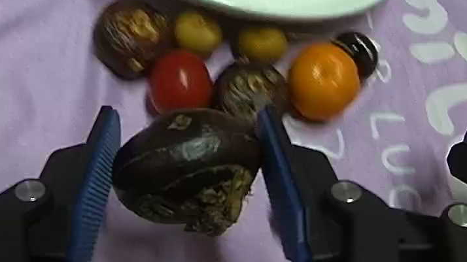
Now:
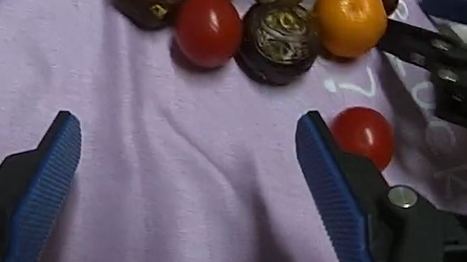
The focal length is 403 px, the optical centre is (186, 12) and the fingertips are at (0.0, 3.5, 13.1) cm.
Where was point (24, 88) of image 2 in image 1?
[8, 123]
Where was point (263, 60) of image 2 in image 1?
[228, 118]
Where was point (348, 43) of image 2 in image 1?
[317, 107]
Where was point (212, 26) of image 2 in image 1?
[181, 85]
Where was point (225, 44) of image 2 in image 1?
[192, 103]
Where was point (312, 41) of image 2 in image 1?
[279, 104]
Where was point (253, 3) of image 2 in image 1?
[230, 62]
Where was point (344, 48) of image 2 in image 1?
[313, 111]
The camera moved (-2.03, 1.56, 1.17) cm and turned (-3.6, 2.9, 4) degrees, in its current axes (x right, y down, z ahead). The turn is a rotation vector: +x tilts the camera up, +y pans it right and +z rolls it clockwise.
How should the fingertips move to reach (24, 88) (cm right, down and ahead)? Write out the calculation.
Match in image 1: (8, 123)
Lens distortion: too large to triangulate
Depth by eye ≈ 15.4 cm
Right of the camera ≈ -6.7 cm
Down from the camera ≈ 3.1 cm
Offset = (right, down, depth) − fingertips = (-6.7, 3.1, 15.4) − (0.0, 3.5, 13.1) = (-6.7, -0.4, 2.3) cm
Between the fingers? no
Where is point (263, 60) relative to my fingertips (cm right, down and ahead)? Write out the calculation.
Match in image 1: (228, 118)
Lens distortion: small
With the camera's turn undone = (228, 118) rotated by (3.6, -2.9, -4) degrees = (213, 89)
Shift in x = 213 − 263 = -50 px
Pixels from centre = 213 − 186 = 27 px
Depth = (focal length × move right − pixels from centre × move ahead) / shift = (403 × (-2.03) − 27 × 1.17) / (-50) = (-818.09 − 31.59) / (-50) = -849.68 / (-50) = 17.0 cm
Right of the camera = (x − centre x) × depth / focal length = (263 − 186) × 17.0 / 403 = 3.2 cm
Down from the camera = (y − centre y) × depth / focal length = (60 − 12) × 17.0 / 403 = 2.0 cm
Offset = (right, down, depth) − fingertips = (3.2, 2.0, 17.0) − (0.0, 3.5, 13.1) = (3.2, -1.5, 3.9) cm
Between the fingers? no
